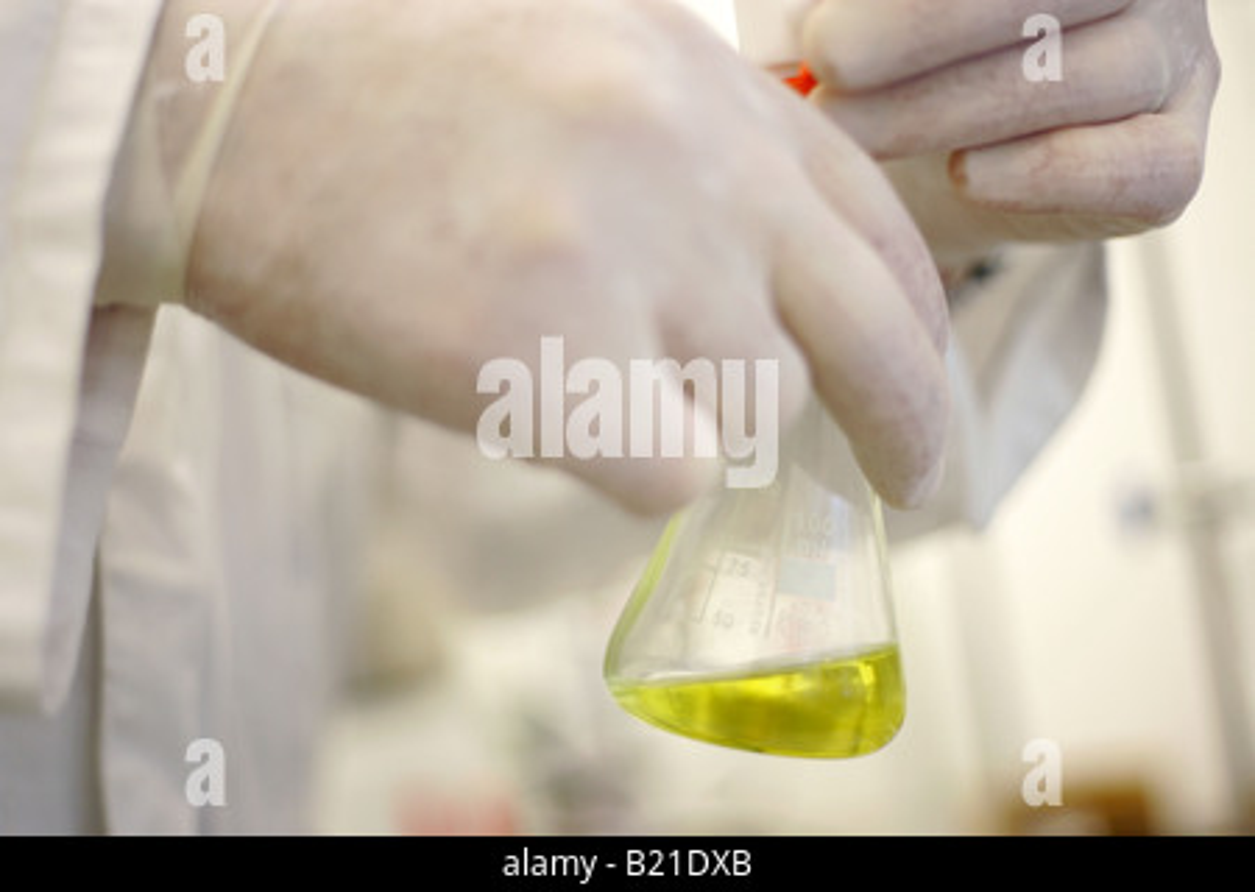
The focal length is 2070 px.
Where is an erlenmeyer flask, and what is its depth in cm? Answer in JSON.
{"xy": [771, 614], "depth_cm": 44.5}
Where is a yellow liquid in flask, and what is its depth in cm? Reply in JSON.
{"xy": [782, 706], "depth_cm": 44.1}
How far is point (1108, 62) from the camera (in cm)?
45.7
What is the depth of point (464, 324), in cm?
35.8
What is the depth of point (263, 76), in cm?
38.6
